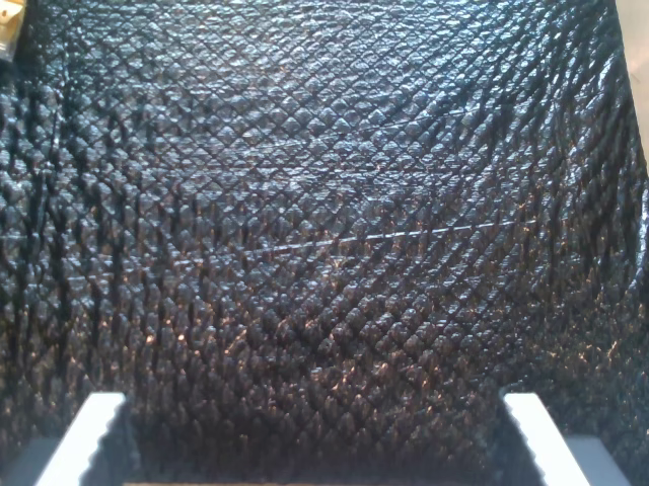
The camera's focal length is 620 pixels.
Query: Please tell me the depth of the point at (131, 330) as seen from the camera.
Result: The camera is 252 millimeters from the point at (131, 330).
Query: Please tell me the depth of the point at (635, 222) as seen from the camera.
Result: The camera is 315 millimeters from the point at (635, 222).
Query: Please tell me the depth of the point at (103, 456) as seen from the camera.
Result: The camera is 112 millimeters from the point at (103, 456).
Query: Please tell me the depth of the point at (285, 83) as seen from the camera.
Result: The camera is 306 millimeters from the point at (285, 83).
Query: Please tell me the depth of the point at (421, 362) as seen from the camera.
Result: The camera is 263 millimeters from the point at (421, 362).
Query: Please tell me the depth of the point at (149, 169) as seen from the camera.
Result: The camera is 278 millimeters from the point at (149, 169).
